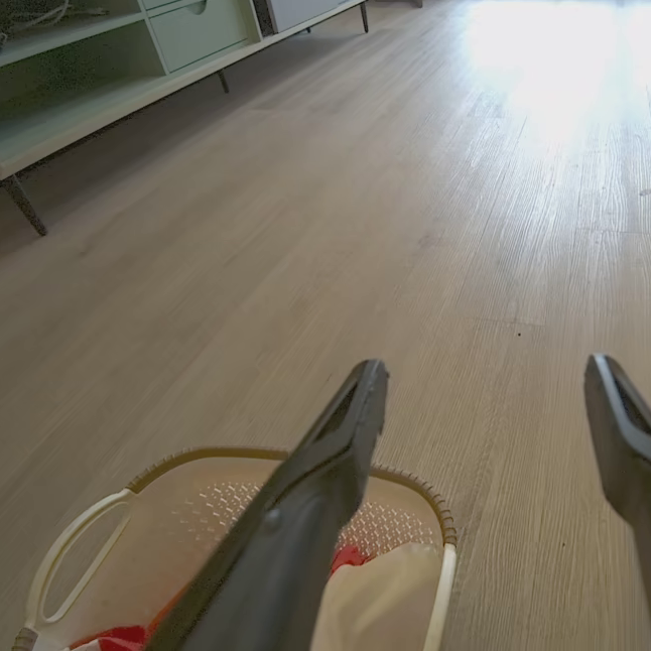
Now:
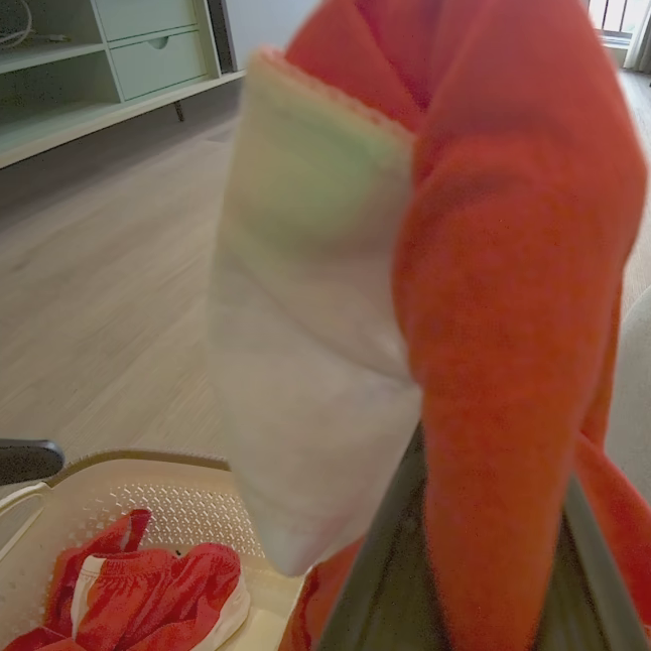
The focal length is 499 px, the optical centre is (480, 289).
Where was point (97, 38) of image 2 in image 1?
[135, 7]
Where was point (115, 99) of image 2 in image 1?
[160, 71]
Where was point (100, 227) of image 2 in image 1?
[159, 206]
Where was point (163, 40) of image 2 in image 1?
[201, 5]
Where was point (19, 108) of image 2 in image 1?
[67, 90]
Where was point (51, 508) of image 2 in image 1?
[138, 516]
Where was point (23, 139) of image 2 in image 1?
[73, 120]
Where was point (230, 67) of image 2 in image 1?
[270, 28]
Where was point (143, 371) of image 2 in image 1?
[218, 352]
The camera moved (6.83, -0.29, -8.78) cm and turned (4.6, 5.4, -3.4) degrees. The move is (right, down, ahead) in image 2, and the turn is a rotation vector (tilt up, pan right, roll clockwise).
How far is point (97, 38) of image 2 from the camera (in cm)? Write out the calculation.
Match in image 1: (135, 7)
Lens distortion: too large to triangulate
Estimated depth ≈ 125.3 cm
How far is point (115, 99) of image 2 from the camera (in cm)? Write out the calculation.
Match in image 1: (160, 71)
Lens distortion: too large to triangulate
Estimated depth ≈ 134.4 cm
